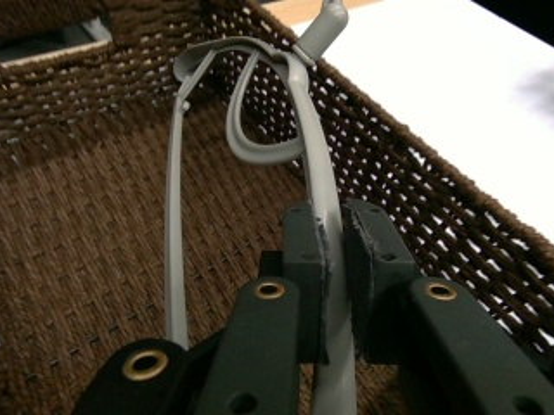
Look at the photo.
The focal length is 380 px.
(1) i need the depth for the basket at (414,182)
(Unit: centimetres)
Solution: 22.4 centimeters or so.
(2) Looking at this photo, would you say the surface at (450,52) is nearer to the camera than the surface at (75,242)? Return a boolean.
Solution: false
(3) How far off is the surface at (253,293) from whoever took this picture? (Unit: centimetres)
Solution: That's 7.1 centimeters.
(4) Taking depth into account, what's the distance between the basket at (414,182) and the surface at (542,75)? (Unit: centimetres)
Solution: Approximately 47.9 centimeters.
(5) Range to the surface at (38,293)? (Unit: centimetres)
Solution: About 25.3 centimeters from the camera.
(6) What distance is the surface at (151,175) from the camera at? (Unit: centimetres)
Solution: It's roughly 32.0 centimeters from the lens.
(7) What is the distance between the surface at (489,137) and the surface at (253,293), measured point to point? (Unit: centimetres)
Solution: Looks like 45.3 centimeters.
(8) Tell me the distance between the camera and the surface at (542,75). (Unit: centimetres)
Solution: Approximately 53.7 centimeters.
